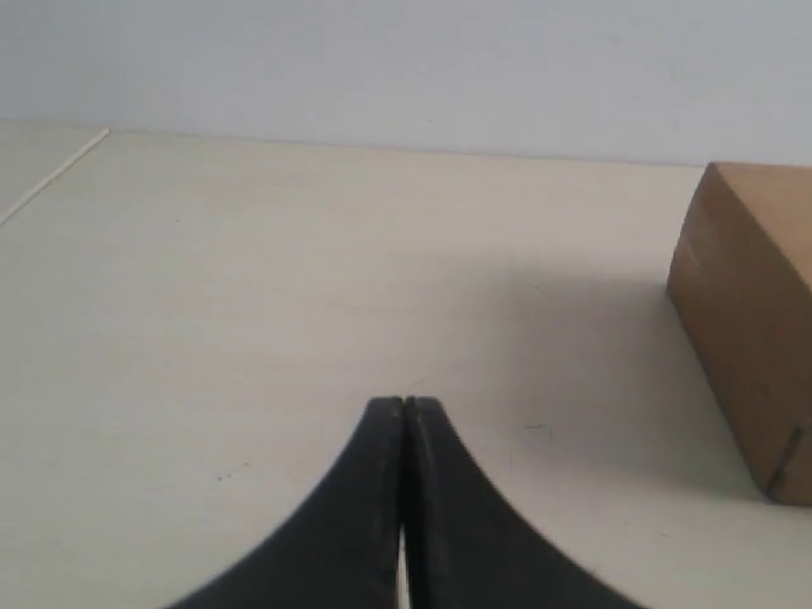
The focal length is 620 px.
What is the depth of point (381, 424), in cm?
10.2
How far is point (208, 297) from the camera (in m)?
0.45
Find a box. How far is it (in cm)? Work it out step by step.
Location: (740, 279)
Edge pixels: (740, 164), (740, 447)
Apparent size = 447 - 164 = 283 px
Physical size ≈ 17.7 cm
Distance = focal length * physical size / apparent size = 620 * 17.7 / 283 = 38.8 cm
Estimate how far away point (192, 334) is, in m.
0.41
